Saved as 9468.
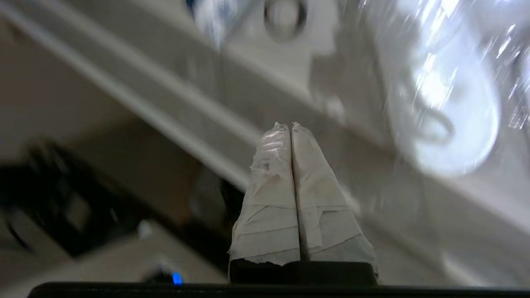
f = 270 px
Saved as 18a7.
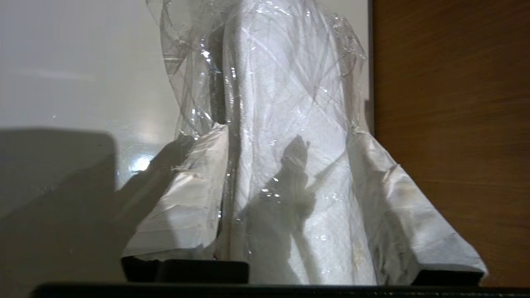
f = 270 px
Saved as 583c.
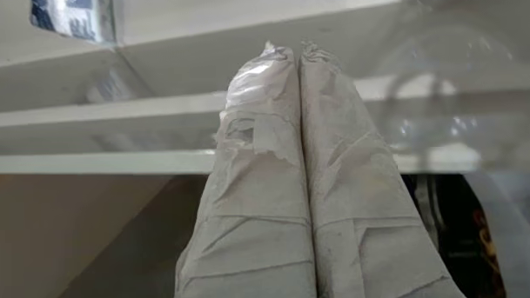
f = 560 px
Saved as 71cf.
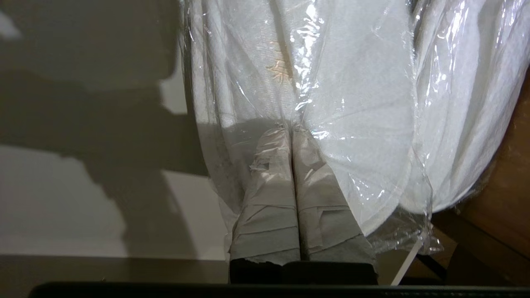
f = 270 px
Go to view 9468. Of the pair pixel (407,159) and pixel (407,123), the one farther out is pixel (407,159).
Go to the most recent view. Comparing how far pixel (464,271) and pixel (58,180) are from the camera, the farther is pixel (464,271).
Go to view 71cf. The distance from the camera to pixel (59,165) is 30.4 centimeters.
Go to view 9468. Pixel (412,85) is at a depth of 31.6 centimeters.
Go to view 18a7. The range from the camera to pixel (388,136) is 28.4 centimeters.
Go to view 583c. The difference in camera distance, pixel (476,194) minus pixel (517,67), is 38.8 centimeters.
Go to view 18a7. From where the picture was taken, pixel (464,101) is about 21.3 centimeters away.
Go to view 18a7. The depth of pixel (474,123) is 20.6 centimeters.
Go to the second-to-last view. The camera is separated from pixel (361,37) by 43.4 centimeters.
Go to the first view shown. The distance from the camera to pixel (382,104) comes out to 37.0 centimeters.
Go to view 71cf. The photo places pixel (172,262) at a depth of 41.9 centimeters.
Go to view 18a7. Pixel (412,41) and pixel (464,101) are 8.3 centimeters apart.
